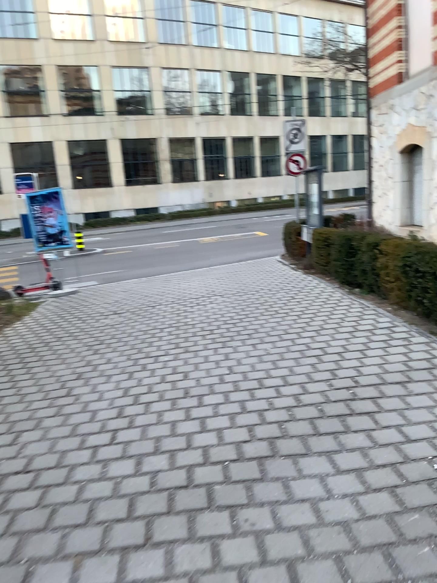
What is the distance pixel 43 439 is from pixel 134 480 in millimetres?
941

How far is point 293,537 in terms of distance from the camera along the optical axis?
2.12 meters

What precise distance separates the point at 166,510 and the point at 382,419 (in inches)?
59.4

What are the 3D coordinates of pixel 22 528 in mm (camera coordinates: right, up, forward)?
(-944, -1179, 2350)

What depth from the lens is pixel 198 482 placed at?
8.49ft

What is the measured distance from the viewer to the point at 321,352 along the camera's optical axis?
4.43 metres

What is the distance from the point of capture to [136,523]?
2299 millimetres

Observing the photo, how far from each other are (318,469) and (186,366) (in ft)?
6.57

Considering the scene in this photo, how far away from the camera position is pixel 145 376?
4305 mm

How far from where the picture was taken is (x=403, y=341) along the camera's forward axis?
4551 millimetres

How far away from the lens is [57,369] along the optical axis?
4.76 m

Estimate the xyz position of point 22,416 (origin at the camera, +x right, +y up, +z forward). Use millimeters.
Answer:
(-1478, -999, 3680)

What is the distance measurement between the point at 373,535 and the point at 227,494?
0.73 meters

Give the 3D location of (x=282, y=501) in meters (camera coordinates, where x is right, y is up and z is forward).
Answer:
(0.32, -1.06, 2.38)

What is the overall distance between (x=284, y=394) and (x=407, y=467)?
1165mm

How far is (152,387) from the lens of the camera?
401cm

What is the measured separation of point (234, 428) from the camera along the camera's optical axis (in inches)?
124
